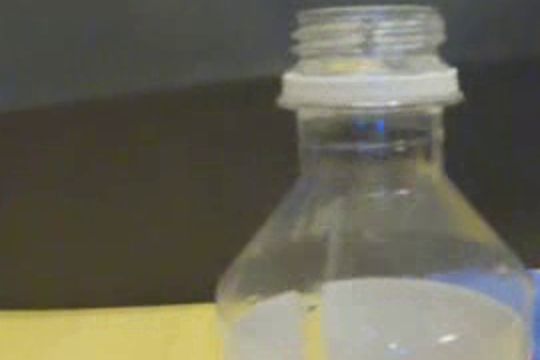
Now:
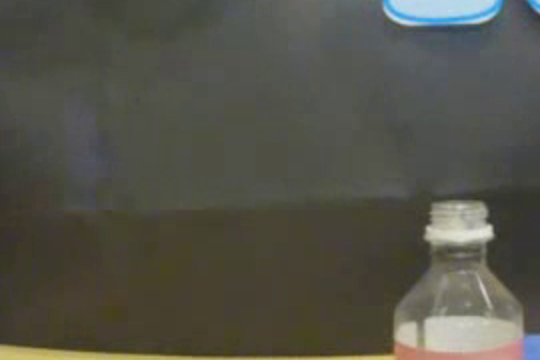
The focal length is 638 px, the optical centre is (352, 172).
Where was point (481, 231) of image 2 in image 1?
[415, 80]
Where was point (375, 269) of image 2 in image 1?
[264, 184]
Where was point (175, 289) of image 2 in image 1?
[1, 225]
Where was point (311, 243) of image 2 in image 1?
[172, 151]
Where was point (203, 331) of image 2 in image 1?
[43, 280]
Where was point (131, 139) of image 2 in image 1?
out of view
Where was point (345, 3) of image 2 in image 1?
out of view
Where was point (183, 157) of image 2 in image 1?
out of view
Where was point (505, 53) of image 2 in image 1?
out of view
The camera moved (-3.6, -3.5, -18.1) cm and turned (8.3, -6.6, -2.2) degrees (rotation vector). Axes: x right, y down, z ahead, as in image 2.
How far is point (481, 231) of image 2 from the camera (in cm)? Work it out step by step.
Same point in image 1: (415, 80)
Lens distortion: too large to triangulate
Depth by eye ≈ 29.4 cm
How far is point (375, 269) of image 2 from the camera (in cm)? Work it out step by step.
Same point in image 1: (264, 184)
Lens distortion: too large to triangulate
Depth by eye ≈ 63.6 cm
